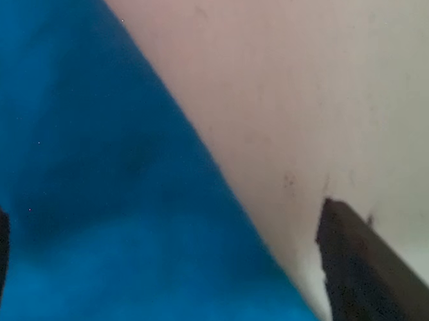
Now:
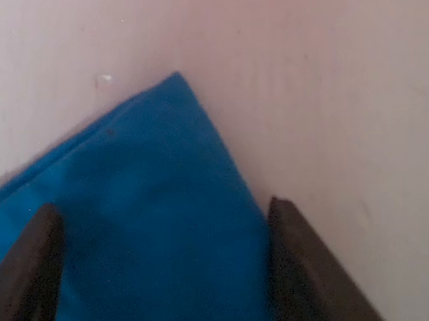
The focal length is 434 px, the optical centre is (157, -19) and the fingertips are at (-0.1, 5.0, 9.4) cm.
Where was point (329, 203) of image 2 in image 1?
[173, 13]
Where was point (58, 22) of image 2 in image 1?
out of view
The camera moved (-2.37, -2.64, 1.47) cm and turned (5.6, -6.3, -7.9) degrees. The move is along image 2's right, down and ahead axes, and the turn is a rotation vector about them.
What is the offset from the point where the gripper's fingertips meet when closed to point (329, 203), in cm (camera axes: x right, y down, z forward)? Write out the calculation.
Same point in image 1: (173, 13)
Lens distortion: small
Without the rotation = (173, 13) rotated by (-5.6, 6.3, 7.9) degrees = (214, 62)
Disparity in y = 62 − 203 = -141 px
Pixels from centre = 62 − (-19) = 81 px
Depth = (focal length × move down − pixels from centre × move ahead) ÷ disparity = (434 × (-2.64) − 81 × 1.47) ÷ (-141) = (-1145.76 − 119.07) ÷ (-141) = -1264.83 ÷ (-141) = 9.0 cm
Right of the camera ≈ 3.6 cm
Down from the camera ≈ 4.3 cm
Offset = (right, down, depth) − fingertips = (3.6, 4.3, 9.0) − (-0.1, 5.0, 9.4) = (3.7, -0.7, -0.4) cm
If I closed now, would that point be between the fingertips? maybe
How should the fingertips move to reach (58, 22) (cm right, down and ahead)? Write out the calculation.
Same point in image 1: out of view, so can't triangulate
Depth by eye ≈ 11.2 cm
Right of the camera = (x − centre x) × depth ÷ focal length = (58 − 157) × 11.2 ÷ 434 = -2.6 cm
Down from the camera = (y − centre y) × depth ÷ focal length = (22 − (-19)) × 11.2 ÷ 434 = 1.1 cm
Offset = (right, down, depth) − fingertips = (-2.6, 1.1, 11.2) − (-0.1, 5.0, 9.4) = (-2.5, -3.9, 1.8) cm
If I closed now, would that point be between the fingertips? no
